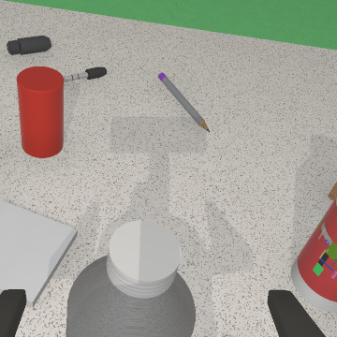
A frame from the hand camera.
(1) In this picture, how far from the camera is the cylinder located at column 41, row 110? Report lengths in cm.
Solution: About 38.3 cm.
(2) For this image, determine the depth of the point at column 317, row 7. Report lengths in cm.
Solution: About 263.8 cm.
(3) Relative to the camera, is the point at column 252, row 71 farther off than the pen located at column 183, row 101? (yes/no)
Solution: Yes.
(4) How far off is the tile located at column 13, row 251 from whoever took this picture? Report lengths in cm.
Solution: About 33.6 cm.
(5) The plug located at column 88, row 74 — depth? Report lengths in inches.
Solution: About 20.7 in.
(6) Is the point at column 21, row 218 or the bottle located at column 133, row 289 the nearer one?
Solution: The bottle located at column 133, row 289.
